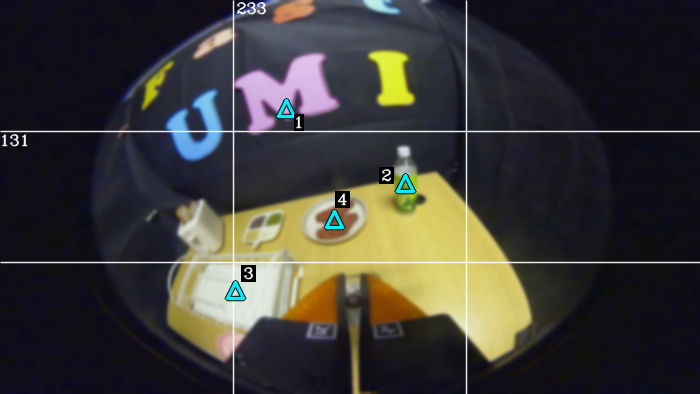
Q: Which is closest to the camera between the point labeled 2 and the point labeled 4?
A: point labeled 2
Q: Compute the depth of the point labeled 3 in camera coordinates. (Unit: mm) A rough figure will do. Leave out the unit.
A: 355
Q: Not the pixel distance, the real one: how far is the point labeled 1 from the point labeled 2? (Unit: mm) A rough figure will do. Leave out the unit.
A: 521
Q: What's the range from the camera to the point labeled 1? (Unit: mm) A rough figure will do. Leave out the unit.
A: 533
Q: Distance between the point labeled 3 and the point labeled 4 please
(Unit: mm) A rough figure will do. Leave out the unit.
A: 382
